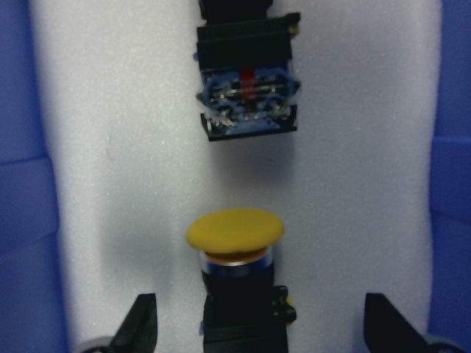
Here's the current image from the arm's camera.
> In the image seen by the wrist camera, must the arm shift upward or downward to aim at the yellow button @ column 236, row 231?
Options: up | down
up
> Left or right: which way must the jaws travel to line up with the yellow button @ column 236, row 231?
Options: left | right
left
